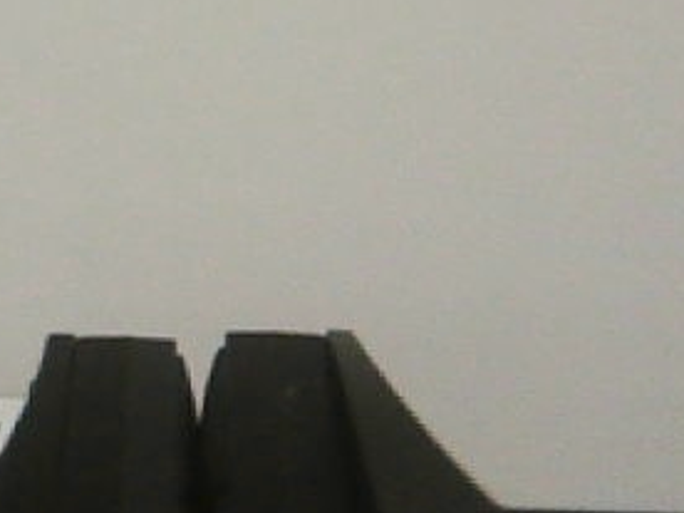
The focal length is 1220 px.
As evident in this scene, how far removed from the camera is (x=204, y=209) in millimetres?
858

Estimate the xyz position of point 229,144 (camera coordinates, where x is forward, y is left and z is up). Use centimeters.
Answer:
(84.9, 7.8, 7.7)

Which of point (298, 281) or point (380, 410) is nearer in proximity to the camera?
point (380, 410)

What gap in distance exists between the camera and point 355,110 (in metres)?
0.849

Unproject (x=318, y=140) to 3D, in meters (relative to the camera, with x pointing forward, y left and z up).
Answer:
(0.851, 0.016, 0.081)

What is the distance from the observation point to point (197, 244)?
862 millimetres

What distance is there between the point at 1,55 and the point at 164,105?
4.76 inches

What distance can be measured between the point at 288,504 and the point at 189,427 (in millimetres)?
12

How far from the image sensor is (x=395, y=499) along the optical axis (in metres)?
0.090

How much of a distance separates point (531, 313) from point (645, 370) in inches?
3.41

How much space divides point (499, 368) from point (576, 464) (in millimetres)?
86

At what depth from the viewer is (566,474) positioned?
0.909m

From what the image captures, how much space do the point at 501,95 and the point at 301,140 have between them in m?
0.141

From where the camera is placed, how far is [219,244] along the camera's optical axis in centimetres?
86.3

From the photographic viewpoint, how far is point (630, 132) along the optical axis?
0.860m

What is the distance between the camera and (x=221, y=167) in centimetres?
85.2

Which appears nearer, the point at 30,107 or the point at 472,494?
the point at 472,494

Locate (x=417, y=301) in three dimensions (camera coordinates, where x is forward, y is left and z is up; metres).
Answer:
(0.878, -0.052, -0.030)

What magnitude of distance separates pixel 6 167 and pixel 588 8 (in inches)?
16.45

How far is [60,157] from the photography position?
84.5 centimetres

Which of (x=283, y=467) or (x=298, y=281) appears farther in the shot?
(x=298, y=281)
